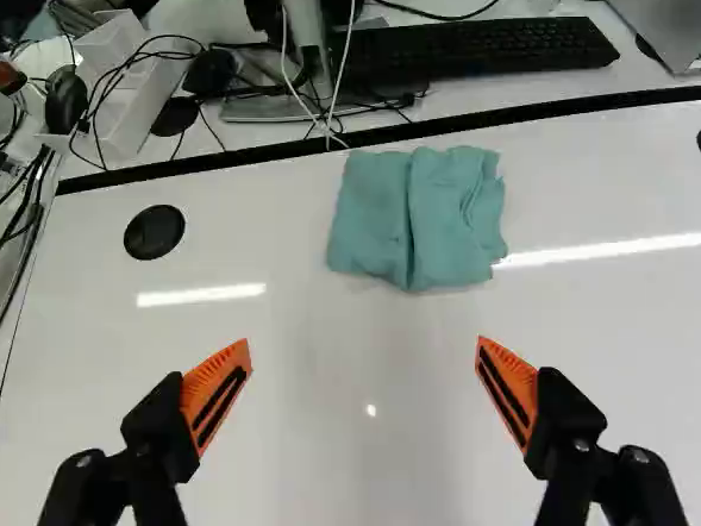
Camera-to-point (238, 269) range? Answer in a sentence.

From the lens, point (238, 269) is about 380 mm away.

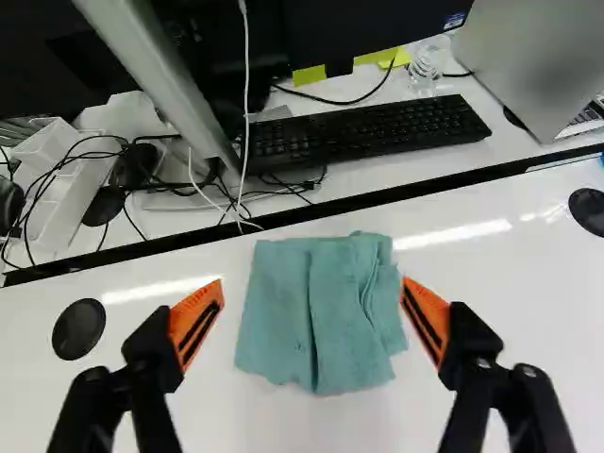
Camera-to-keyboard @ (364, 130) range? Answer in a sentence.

From the lens, the keyboard @ (364, 130) is about 400 mm away.

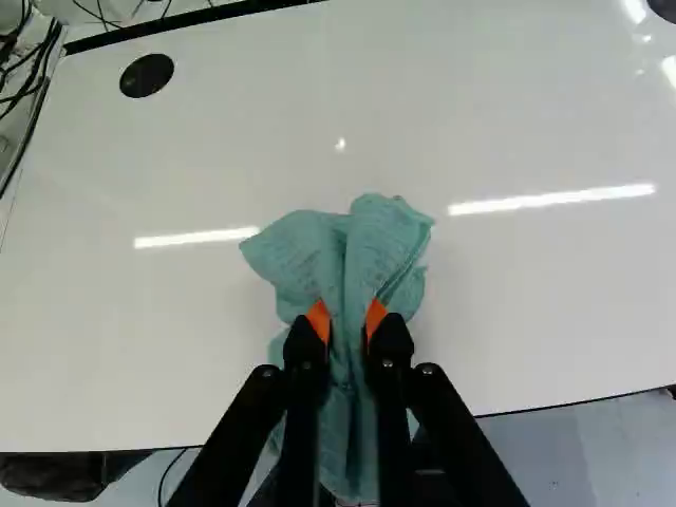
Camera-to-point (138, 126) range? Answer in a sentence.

From the lens, point (138, 126) is about 351 mm away.

